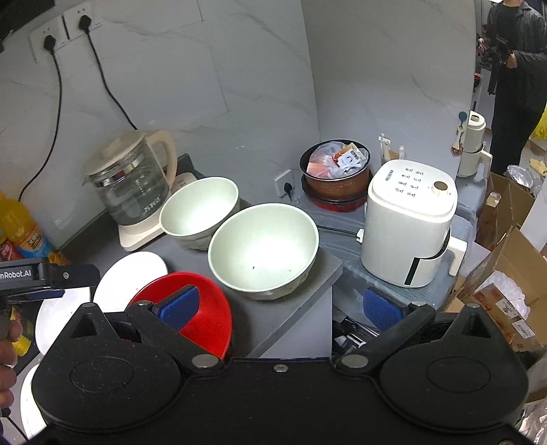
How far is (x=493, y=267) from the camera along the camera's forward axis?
0.473 metres

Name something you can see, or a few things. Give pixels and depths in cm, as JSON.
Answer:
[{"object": "white plate", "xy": [130, 274], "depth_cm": 39.6}, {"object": "red bowl", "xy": [205, 308], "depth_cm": 30.6}, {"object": "white appliance", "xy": [409, 219], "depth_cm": 42.2}]

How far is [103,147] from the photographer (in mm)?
388

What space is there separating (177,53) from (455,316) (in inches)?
26.86

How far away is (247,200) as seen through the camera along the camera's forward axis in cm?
86.8

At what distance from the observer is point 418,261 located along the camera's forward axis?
1.549ft

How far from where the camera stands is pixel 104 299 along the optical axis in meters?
0.358

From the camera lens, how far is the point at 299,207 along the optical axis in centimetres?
81.5

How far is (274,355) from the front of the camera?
0.358m

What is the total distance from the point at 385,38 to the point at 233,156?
0.585 m

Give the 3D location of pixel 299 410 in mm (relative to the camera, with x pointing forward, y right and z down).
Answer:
(41, 3, 37)

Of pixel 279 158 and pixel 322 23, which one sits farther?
pixel 279 158

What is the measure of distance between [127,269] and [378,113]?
0.811 meters

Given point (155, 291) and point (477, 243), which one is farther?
point (477, 243)

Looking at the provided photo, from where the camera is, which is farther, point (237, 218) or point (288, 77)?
point (288, 77)

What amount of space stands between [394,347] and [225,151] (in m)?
0.729

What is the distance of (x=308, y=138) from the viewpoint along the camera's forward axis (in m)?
0.949

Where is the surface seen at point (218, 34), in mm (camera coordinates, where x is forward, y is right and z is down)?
(511, -170, -509)
